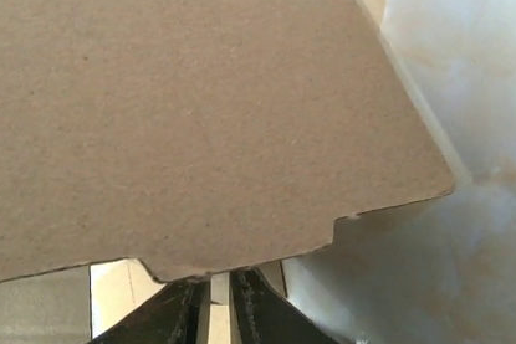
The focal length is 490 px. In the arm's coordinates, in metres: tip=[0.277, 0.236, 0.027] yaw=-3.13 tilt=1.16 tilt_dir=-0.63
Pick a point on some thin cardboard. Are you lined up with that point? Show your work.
Thin cardboard: at (51, 123)
Going straight down, the gripper lands at: (220, 256)
Offset right in the image ≈ 0.049 m (as if seen from straight overhead; perspective puts the point's pixel left of the landing spot)
Offset up in the image ≈ 0.051 m
Image right, in the arm's axes = (cos(yaw), sin(yaw)) = (cos(-3.13), sin(-3.13)) = (-1.000, -0.012)
Image up, in the arm's axes = (-sin(yaw), cos(yaw)) = (0.012, -1.000)
Move = offset right · image right + offset up · image up = 0.049 · (-1.000, -0.012) + 0.051 · (0.012, -1.000) = (-0.048, -0.052) m
Goal = tip + move = (0.277, 0.236) + (-0.048, -0.052) = (0.229, 0.184) m
Length of the move = √((-0.048)² + (-0.052)²) = 0.071 m
Lined up (within 0.02 m)? 0.071 ≥ 0.02, so no
